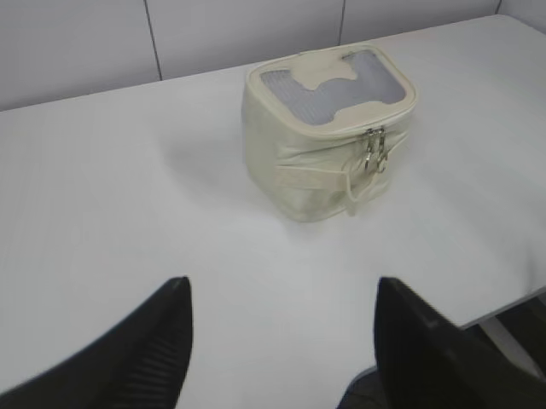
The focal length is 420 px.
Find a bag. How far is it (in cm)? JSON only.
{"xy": [299, 162], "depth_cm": 43.0}
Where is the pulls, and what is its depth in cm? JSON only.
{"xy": [369, 152], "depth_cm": 44.4}
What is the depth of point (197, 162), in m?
0.582
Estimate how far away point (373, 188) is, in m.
0.502
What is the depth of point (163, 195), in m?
0.535
